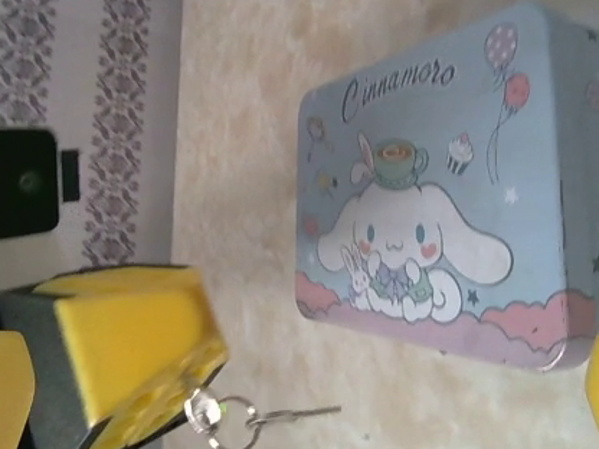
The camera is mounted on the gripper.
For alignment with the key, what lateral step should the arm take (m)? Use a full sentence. Measured left/right from the fingertips, the key sits 0.01m left.
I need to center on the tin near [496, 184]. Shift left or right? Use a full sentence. To center on the tin, the arm must translate right.
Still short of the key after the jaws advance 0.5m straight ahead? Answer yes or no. no
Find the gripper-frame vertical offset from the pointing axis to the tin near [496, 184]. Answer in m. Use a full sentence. For the arm to point straight at the tin near [496, 184], its up/down shift in gripper coordinates is 0.03m down.
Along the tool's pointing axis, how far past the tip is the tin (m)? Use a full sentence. Along the gripper's pointing direction, the tin lies ahead of the fingertips by 0.11m.
